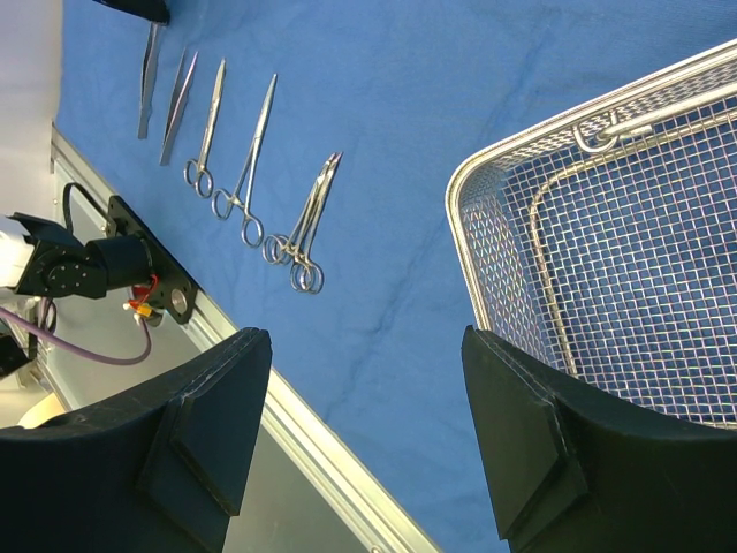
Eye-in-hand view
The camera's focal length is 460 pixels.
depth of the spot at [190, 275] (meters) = 0.52
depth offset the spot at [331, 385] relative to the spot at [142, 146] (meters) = -0.12
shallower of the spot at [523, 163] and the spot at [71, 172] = spot at [523, 163]
